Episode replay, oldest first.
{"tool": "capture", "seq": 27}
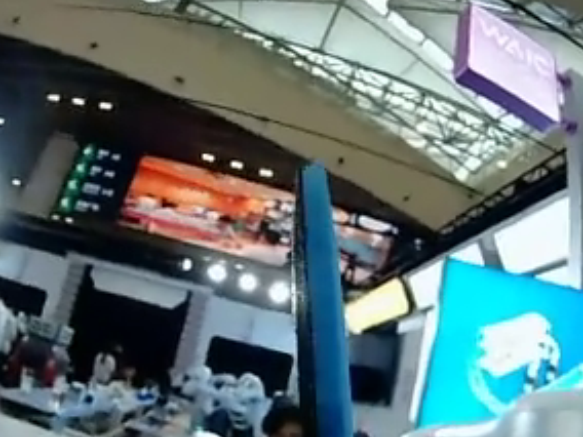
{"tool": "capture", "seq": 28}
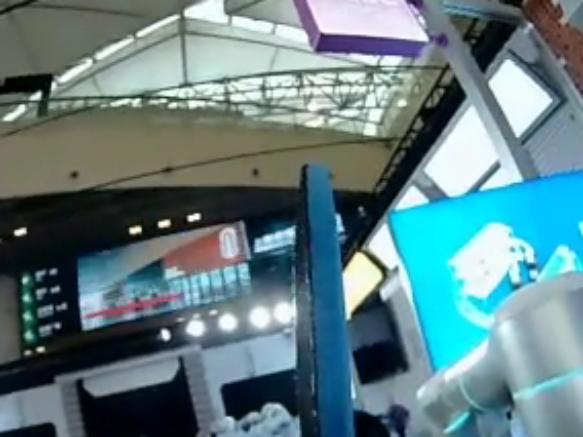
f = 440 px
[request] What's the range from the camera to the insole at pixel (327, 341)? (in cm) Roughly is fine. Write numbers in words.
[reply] nine centimetres
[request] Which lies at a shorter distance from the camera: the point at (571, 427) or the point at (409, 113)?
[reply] the point at (571, 427)
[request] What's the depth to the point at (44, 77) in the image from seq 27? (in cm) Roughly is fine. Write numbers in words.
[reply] five hundred eighty-six centimetres
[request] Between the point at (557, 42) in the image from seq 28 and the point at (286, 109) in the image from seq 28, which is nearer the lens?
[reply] the point at (557, 42) in the image from seq 28
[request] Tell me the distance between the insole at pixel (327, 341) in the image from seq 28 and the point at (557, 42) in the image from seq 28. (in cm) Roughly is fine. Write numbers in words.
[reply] three hundred centimetres
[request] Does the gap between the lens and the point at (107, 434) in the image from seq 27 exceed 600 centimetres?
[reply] nope
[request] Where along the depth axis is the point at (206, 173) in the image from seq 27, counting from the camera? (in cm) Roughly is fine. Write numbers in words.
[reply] six hundred eighty-nine centimetres
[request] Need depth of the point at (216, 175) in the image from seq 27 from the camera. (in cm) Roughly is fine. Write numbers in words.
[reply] six hundred ninety centimetres
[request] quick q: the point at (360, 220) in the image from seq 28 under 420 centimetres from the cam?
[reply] nope
